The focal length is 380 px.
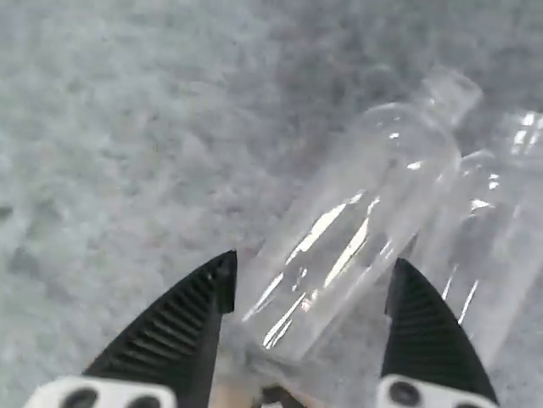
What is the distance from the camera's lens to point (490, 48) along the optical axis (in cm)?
14.0

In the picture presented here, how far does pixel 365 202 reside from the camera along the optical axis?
0.161 metres

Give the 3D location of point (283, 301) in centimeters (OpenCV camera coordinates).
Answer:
(0.2, 4.5, 17.7)

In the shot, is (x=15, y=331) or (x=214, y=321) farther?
(x=15, y=331)

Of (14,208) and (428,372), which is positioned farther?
(14,208)

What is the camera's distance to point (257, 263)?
0.563ft

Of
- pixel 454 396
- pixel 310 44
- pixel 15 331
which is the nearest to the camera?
pixel 454 396

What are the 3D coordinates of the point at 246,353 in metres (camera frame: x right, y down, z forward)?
(-0.016, 0.072, 0.187)

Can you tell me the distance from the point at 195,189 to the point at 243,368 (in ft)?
0.308

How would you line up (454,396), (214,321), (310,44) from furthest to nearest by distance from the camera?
(310,44) → (214,321) → (454,396)

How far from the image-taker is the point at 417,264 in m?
0.169

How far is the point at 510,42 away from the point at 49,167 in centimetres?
18.6

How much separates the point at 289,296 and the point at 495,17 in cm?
13.7

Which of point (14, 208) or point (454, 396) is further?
point (14, 208)

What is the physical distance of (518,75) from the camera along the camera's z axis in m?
0.143

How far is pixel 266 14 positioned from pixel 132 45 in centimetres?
5.1

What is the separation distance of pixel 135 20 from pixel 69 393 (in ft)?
0.410

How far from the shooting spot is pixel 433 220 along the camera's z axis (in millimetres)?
162

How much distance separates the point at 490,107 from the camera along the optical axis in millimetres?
147

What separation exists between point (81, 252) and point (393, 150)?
142 mm

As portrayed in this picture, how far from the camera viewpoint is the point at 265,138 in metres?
0.153

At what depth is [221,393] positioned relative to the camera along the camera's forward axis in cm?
19.5

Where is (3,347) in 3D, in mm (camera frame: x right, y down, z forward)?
(-139, 72, 191)
